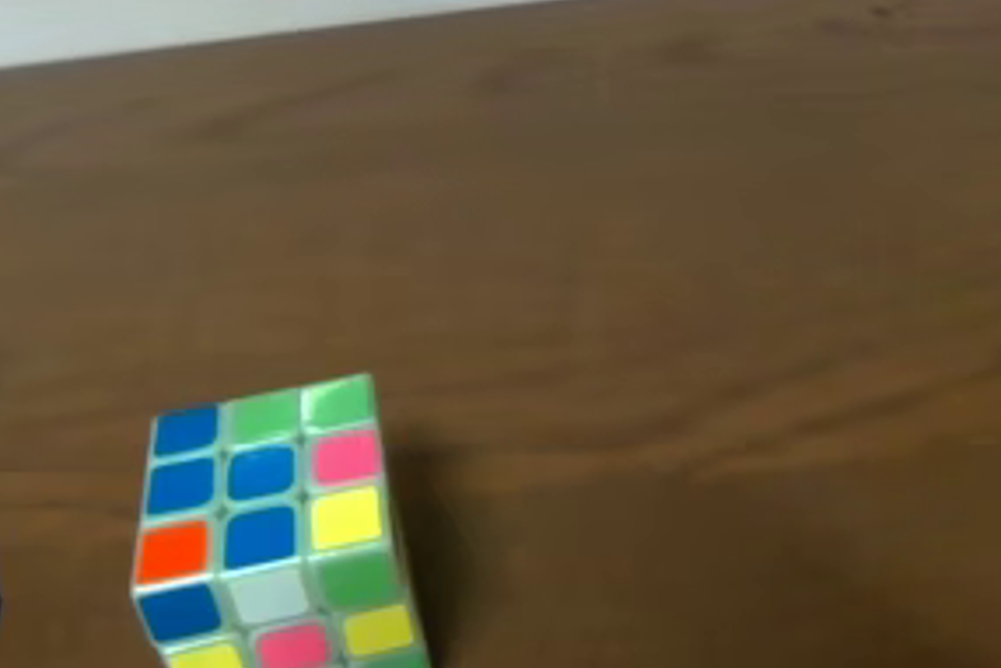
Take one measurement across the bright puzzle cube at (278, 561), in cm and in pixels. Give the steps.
Physical size ≈ 5.5 cm
Edge pixels: (133, 591), (393, 539)
Size in pixels = sqrt((393 - 133)^2 + (591 - 539)^2) = 265 px
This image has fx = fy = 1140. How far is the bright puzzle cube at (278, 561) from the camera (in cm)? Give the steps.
Distance from the camera = focal length * physical size / size in pixels = 1140 * 5.5 / 265 = 23.7 cm
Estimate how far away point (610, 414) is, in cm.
34.4
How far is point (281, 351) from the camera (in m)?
0.388
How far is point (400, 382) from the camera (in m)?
0.367
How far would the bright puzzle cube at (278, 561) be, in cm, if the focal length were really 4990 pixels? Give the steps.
Distance from the camera = focal length * physical size / size in pixels = 4990 * 5.5 / 265 = 103.6 cm
